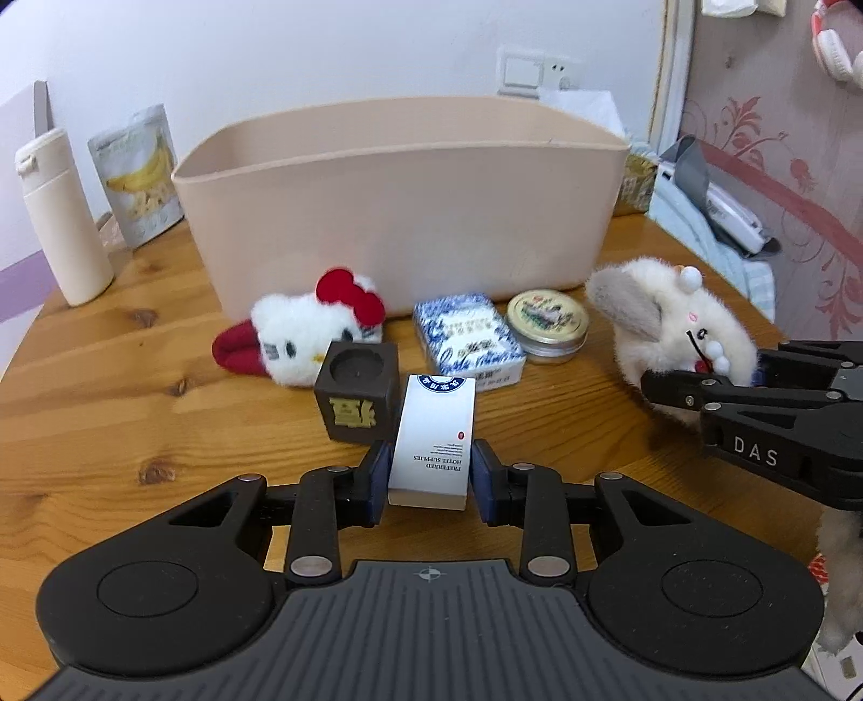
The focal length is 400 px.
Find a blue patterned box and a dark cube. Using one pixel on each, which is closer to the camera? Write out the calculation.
Blue patterned box: pixel (469, 339), depth ≈ 21.9 cm
Dark cube: pixel (358, 399), depth ≈ 16.4 cm
Comparison: 16.4 < 21.9
Closer: dark cube
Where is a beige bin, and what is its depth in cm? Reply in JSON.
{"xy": [399, 215], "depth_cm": 19.7}
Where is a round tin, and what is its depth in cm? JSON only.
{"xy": [548, 320], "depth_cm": 23.4}
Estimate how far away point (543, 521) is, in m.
0.076
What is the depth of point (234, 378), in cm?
22.7
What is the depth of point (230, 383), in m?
0.223
